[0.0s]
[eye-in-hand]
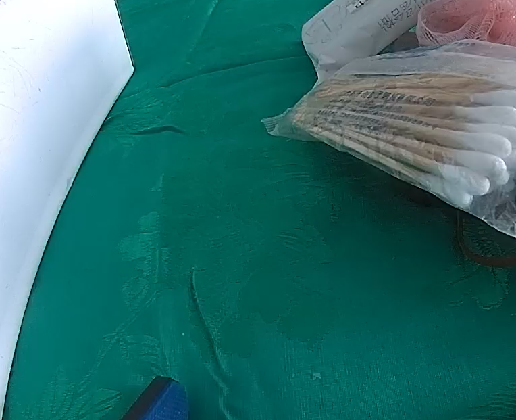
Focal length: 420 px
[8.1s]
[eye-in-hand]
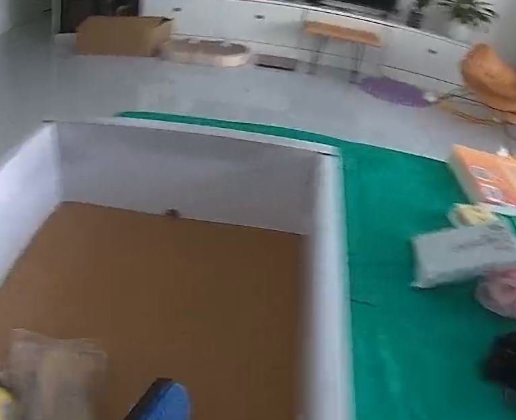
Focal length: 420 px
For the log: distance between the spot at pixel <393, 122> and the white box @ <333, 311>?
about 210.0 centimetres

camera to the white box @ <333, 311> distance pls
about 22.9 centimetres

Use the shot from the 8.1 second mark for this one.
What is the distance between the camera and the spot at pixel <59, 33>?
about 302.0 centimetres

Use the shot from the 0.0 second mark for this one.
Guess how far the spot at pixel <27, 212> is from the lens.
about 15.6 centimetres

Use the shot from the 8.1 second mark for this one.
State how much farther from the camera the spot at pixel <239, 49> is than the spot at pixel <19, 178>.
about 236.3 centimetres

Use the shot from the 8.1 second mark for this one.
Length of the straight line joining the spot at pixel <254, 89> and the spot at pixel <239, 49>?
about 59.4 centimetres

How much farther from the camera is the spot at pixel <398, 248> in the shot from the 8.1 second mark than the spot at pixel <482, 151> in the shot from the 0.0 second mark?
34.5 centimetres

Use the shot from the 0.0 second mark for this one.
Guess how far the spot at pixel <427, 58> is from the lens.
about 12.6 centimetres

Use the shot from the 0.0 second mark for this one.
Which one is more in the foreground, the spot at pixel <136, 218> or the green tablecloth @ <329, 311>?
the green tablecloth @ <329, 311>

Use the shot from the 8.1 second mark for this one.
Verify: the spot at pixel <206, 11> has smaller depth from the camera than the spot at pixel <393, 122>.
no

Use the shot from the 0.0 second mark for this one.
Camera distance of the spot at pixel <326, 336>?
about 11.7 centimetres

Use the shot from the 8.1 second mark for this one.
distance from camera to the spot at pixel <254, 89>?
about 231.7 centimetres

